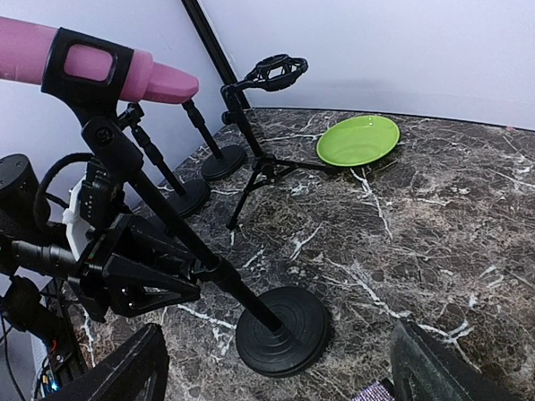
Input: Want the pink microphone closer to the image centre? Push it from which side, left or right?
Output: left
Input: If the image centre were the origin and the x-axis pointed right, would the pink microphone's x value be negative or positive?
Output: negative
